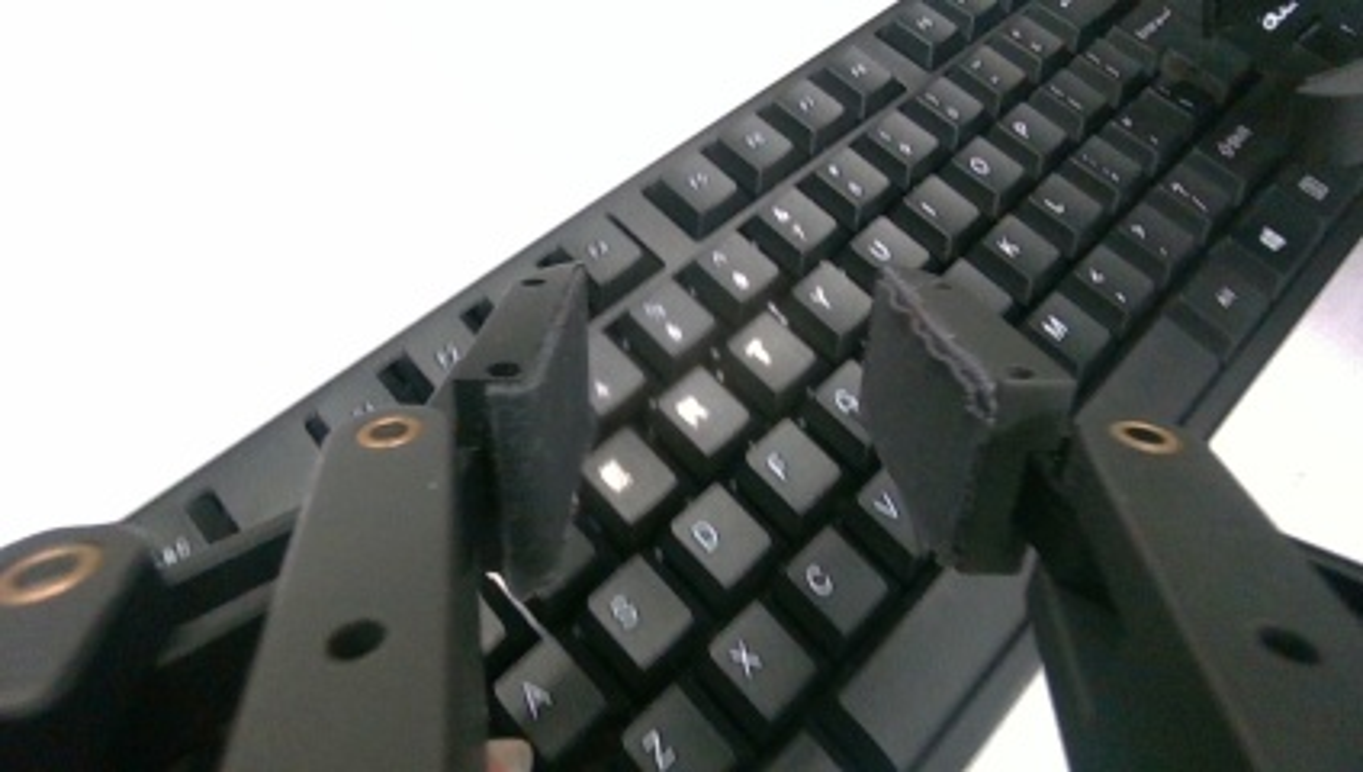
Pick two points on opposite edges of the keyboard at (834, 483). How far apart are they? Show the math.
Physical size ≈ 12.8 cm
Edges: (629, 181), (994, 718)
Size in pixels = √((994 − 629)² + (718 − 181)²) = 649 px
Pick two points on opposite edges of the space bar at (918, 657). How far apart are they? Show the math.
Physical size ≈ 1.6 cm
Edges: (888, 634), (968, 694)
Size in pixels = √((968 − 888)² + (694 − 634)²) = 100 px
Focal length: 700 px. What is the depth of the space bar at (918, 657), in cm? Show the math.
Distance = focal length × physical size / size in pixels = 700 × 1.6 / 100 = 11.2 cm
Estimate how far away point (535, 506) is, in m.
0.086
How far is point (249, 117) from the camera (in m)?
0.187
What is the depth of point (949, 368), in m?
0.084
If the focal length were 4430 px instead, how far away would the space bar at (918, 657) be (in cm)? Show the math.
Distance = focal length × physical size / size in pixels = 4430 × 1.6 / 100 = 70.9 cm
